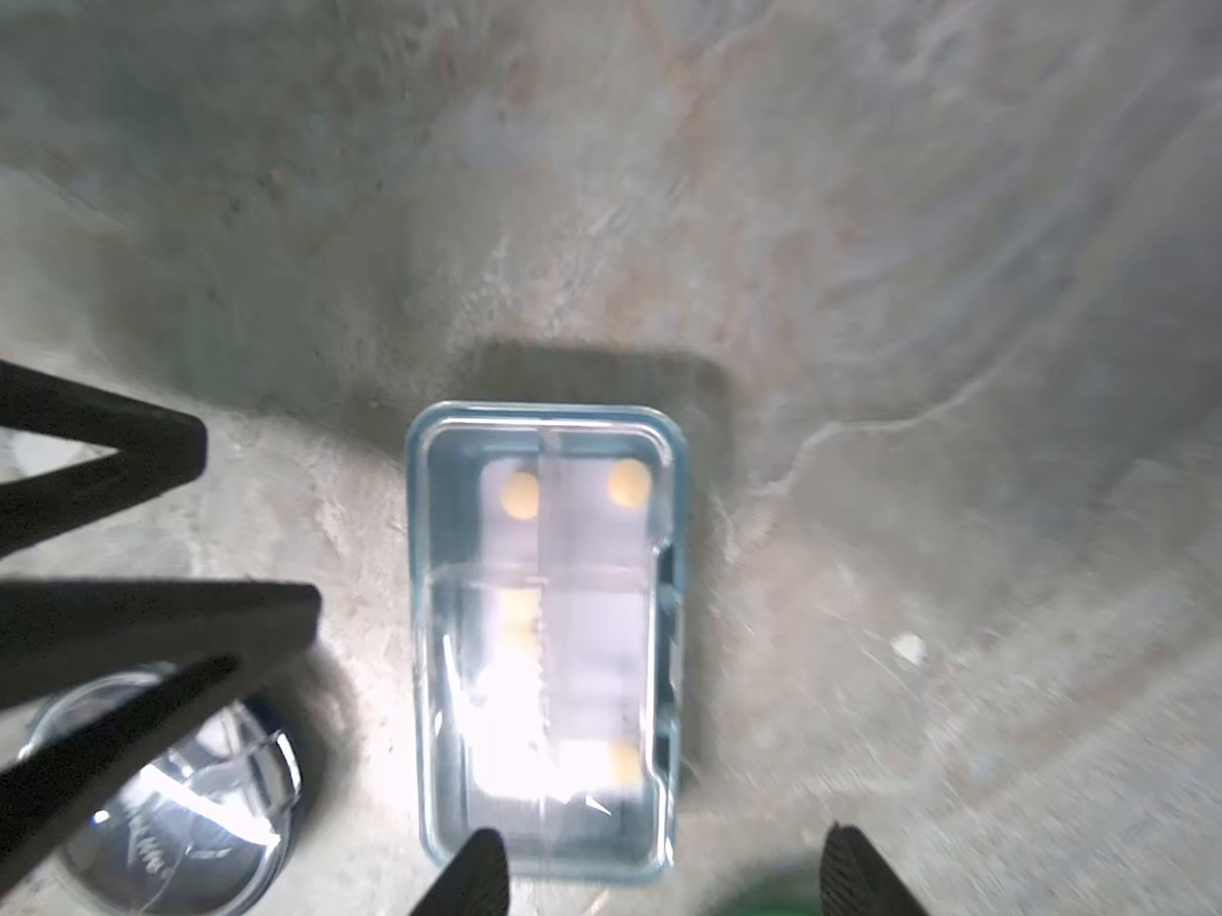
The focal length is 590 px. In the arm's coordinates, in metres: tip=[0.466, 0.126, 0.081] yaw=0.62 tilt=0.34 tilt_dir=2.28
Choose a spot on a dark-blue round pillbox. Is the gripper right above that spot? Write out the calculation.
Dark-blue round pillbox: pixel (184, 826)
Spot straight below the gripper: (660, 680)
Gap right in the image ≈ -0.133 m
Gap up in the image ≈ -0.038 m
Image right, in the arm's axes = (cos(yaw), sin(yaw)) = (cos(0.62), sin(0.62)) = (0.814, 0.581)
Image up, in the arm's axes = (-sin(yaw), cos(yaw)) = (-0.581, 0.814)
Move = gap right * image right + gap up * image up = -0.133 * (0.814, 0.581) + (-0.038) * (-0.581, 0.814) = (-0.086, -0.108) m
New position = tip + move = (0.466, 0.126) + (-0.086, -0.108) = (0.380, 0.018) m
Length of the move = sqrt((-0.086)^2 + (-0.108)^2) = 0.138 m
Lined up (within 0.02 m)? 0.138 >= 0.02, so no
